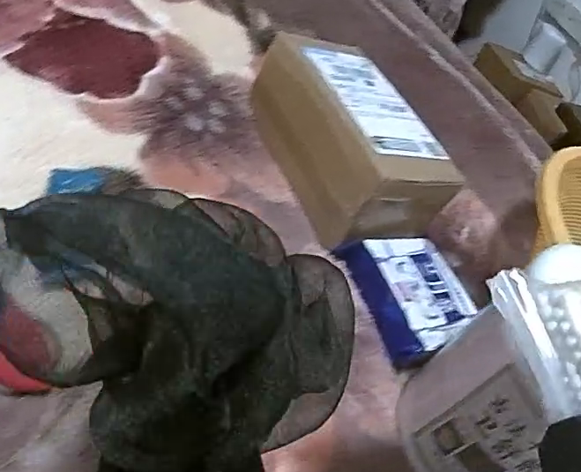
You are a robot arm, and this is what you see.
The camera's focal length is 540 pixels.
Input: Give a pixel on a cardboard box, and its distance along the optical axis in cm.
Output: (354, 138), 36.8 centimetres
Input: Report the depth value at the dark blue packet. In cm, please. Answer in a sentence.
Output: The dark blue packet appears at a camera distance of 37.0 centimetres.
